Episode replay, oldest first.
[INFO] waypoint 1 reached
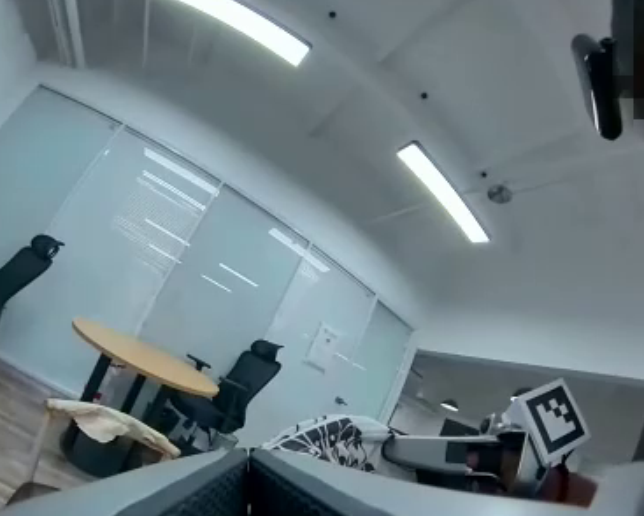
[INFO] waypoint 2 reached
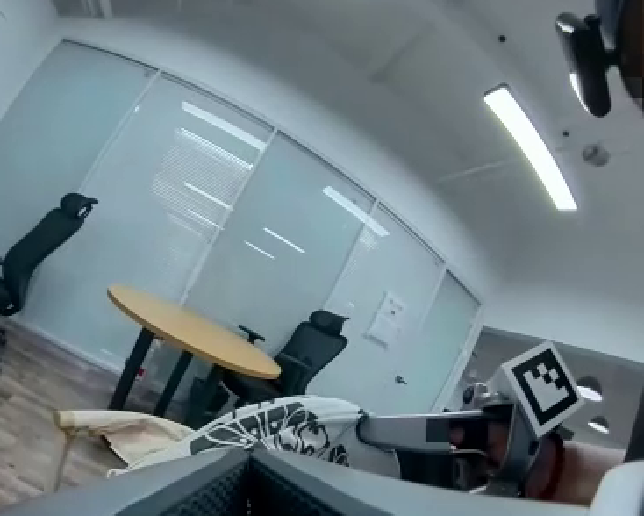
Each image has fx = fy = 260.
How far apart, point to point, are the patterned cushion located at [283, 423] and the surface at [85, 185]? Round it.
2.3 m
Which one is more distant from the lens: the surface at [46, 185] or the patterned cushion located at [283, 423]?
The surface at [46, 185]
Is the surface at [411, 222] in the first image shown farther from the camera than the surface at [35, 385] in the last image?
Yes
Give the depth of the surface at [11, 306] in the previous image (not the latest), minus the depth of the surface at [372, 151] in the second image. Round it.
-1.4 m
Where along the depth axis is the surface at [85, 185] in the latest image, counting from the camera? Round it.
1.5 m
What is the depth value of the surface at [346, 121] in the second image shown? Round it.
2.6 m
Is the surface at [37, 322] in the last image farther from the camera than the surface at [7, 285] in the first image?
Yes
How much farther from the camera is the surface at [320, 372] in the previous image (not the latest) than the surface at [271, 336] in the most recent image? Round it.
0.7 m
